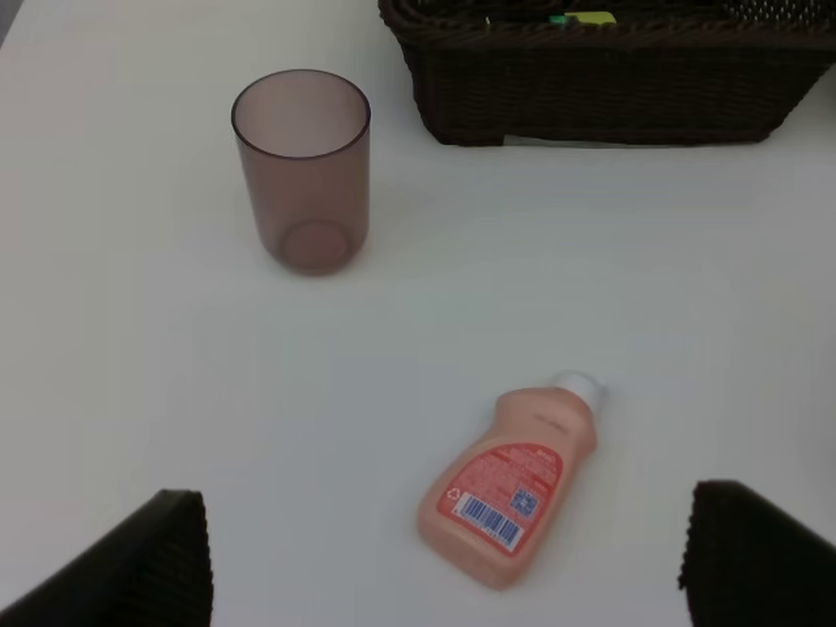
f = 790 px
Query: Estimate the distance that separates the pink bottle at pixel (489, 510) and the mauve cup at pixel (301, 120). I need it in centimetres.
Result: 23.3 cm
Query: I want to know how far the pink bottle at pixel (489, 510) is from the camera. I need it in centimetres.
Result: 35.5 cm
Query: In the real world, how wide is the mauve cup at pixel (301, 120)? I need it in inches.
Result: 2.5 in
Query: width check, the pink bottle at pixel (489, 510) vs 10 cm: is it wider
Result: no
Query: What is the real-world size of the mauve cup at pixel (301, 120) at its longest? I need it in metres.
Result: 0.111 m
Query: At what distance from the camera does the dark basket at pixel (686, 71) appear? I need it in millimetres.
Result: 473 mm
